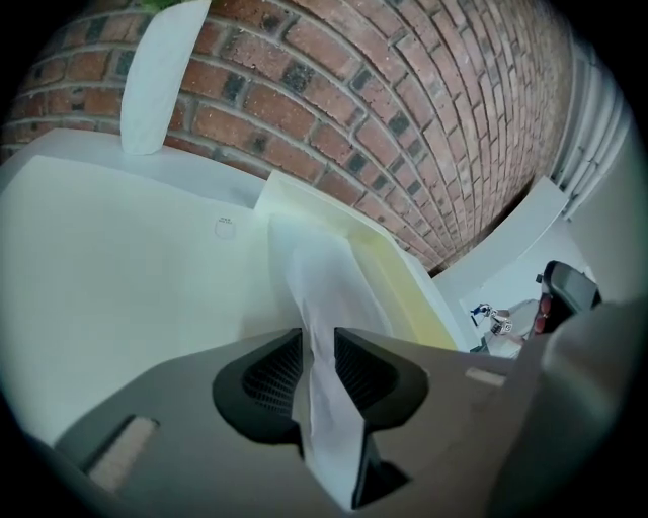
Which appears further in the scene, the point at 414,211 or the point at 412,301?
the point at 414,211

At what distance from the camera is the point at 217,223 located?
12.8 centimetres

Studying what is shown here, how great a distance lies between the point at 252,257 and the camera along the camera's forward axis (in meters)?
0.132

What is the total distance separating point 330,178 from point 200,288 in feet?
0.941

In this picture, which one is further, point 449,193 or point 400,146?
point 449,193

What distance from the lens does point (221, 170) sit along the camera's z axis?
7.35 inches

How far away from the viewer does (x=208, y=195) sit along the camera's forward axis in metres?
0.145

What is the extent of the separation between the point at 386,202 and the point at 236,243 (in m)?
0.379

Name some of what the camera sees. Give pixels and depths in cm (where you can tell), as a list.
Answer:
- sheet (326, 288)
- folder (405, 293): 19.6 cm

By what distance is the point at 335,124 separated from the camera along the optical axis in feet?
0.676

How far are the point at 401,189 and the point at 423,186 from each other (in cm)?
8.4

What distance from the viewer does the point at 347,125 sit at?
0.211m

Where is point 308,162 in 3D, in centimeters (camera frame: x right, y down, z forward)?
(-2.6, -17.1, 24.9)

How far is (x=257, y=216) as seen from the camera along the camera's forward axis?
0.165 meters

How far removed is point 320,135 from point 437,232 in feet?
2.196

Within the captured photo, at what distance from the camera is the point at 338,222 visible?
8.11 inches

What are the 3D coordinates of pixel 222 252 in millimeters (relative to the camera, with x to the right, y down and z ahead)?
(-85, -4, 116)

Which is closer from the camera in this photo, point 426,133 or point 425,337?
point 425,337
